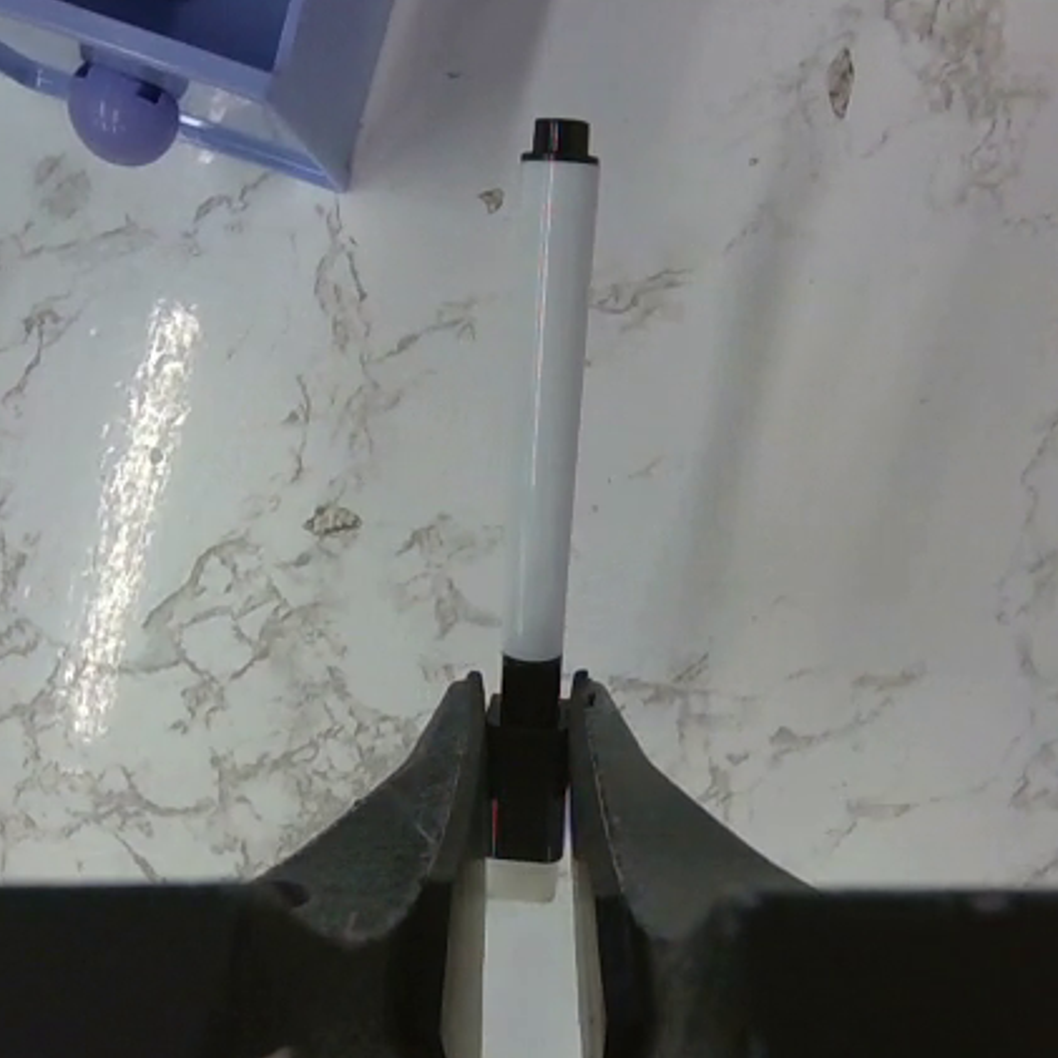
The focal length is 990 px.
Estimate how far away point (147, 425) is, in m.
0.228
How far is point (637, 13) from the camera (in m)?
0.212
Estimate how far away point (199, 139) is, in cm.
21.4
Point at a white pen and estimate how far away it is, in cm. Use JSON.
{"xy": [561, 169], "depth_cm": 11.7}
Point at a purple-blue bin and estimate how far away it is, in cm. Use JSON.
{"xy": [232, 74], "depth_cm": 14.4}
